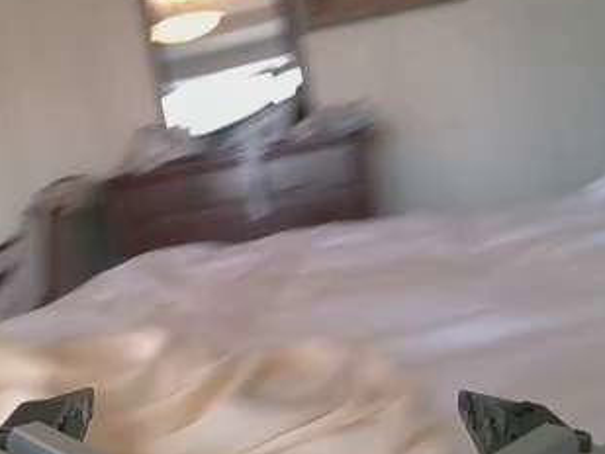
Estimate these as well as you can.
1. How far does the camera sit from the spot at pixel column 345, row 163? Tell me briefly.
Roughly 10.7 feet.
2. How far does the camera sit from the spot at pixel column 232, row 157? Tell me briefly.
Roughly 10.9 feet.
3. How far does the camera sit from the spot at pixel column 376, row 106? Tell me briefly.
Roughly 12.2 feet.
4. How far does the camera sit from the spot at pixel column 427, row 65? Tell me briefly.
Roughly 12.1 feet.
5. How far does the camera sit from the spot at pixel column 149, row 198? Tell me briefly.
Roughly 11.1 feet.
